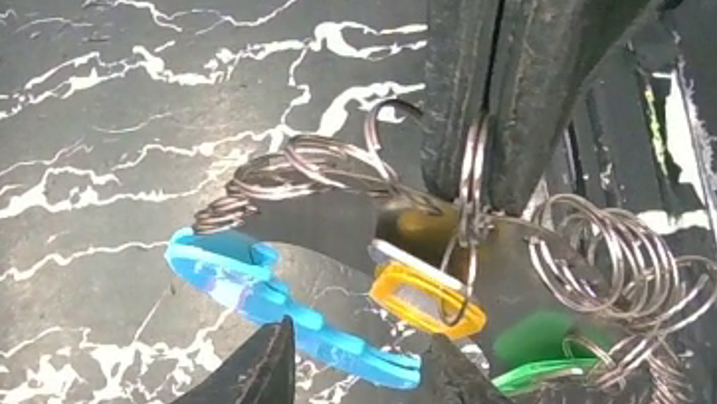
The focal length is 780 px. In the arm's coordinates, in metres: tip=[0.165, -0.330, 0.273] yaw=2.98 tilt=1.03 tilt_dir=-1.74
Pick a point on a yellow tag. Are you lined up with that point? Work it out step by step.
Yellow tag: at (426, 298)
Where the gripper would land if lowered vertically: (357, 361)
Gap right in the image: about 0.015 m
Gap up in the image: about 0.008 m
Image right, in the arm's axes = (cos(yaw), sin(yaw)) = (cos(2.98), sin(2.98)) = (-0.987, 0.161)
Image up, in the arm's axes = (-sin(yaw), cos(yaw)) = (-0.161, -0.987)
Move = gap right * image right + gap up * image up = 0.015 * (-0.987, 0.161) + 0.008 * (-0.161, -0.987) = (-0.016, -0.005) m
Target = tip + move = (0.165, -0.330) + (-0.016, -0.005) = (0.149, -0.335) m
Length of the move = sqrt((-0.016)^2 + (-0.005)^2) = 0.017 m
Lined up (within 0.02 m)? 0.017 < 0.02, so yes
